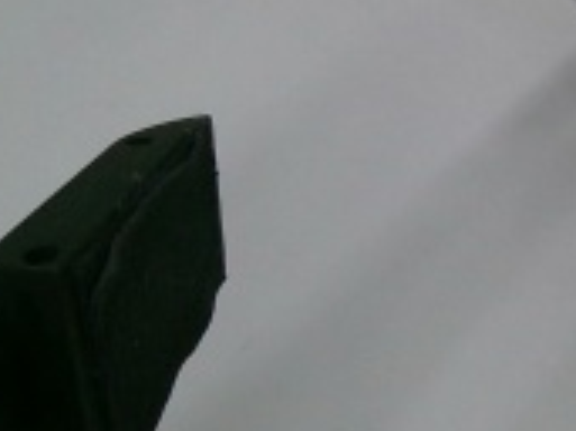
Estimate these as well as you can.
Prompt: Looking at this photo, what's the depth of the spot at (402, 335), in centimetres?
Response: 25cm

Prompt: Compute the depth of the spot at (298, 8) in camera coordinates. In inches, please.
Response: 12in

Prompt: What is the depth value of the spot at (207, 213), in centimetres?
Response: 10cm

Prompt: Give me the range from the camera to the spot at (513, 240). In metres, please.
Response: 0.26m

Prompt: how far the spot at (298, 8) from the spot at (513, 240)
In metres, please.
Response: 0.13m

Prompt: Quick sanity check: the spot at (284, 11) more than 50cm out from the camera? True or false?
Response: False

